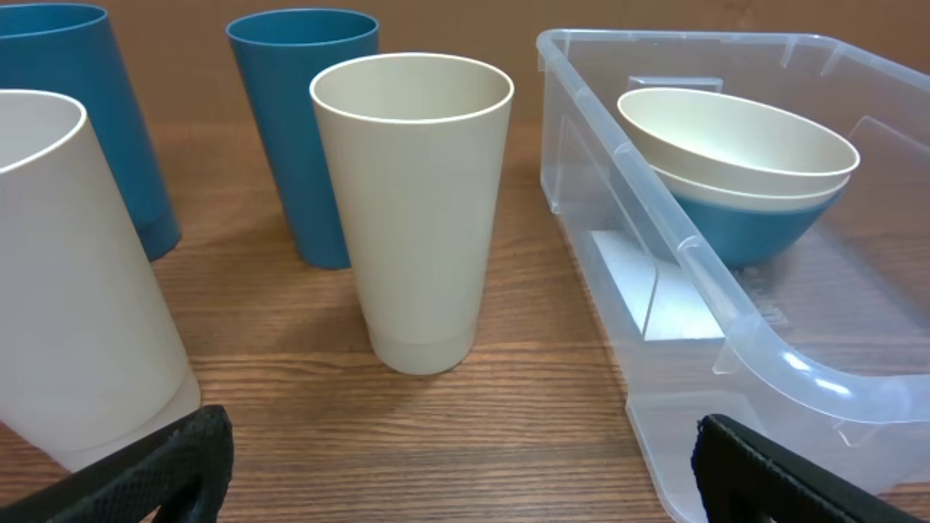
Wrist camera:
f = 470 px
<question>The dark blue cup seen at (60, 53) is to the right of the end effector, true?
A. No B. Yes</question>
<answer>A.</answer>
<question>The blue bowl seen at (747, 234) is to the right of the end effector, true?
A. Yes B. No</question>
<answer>A.</answer>
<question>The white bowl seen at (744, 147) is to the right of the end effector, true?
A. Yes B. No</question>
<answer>A.</answer>
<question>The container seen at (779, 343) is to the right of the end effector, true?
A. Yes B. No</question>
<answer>A.</answer>
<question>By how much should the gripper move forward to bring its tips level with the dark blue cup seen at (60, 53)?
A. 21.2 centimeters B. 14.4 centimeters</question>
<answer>A.</answer>
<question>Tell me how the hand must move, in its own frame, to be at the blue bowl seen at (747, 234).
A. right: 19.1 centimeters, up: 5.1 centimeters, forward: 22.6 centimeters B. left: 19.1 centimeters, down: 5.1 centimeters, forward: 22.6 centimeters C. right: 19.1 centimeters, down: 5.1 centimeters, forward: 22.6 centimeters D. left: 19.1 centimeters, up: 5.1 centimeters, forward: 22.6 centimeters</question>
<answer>C.</answer>
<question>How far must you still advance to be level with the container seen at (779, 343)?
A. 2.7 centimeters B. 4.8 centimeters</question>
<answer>B.</answer>
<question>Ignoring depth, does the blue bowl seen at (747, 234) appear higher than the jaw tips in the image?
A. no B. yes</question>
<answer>B.</answer>
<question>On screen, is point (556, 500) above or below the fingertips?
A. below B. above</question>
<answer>A.</answer>
